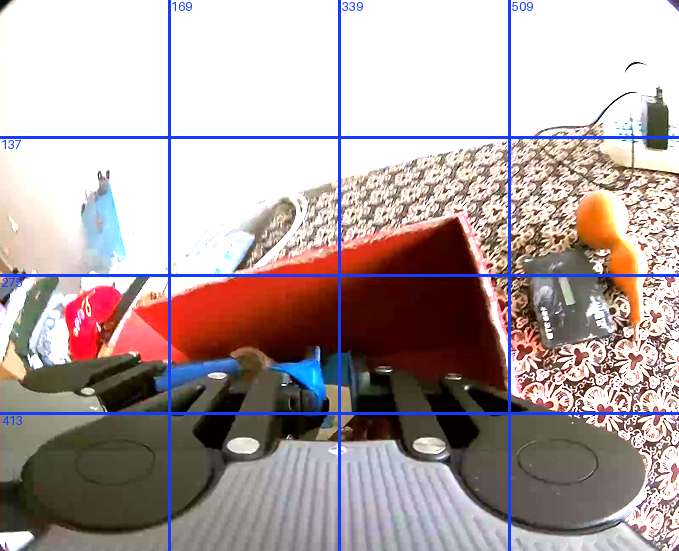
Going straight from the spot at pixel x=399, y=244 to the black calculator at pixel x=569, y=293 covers 6.0in.
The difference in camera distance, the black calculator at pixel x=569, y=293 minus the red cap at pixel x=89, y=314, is -12.2in.
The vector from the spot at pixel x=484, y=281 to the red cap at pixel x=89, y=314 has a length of 27.7in.
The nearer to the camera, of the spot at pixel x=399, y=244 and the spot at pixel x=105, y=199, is the spot at pixel x=399, y=244.
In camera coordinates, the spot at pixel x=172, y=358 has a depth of 11.1in.
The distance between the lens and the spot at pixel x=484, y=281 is 4.8in.
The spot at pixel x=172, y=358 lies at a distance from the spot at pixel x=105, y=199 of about 22.8in.
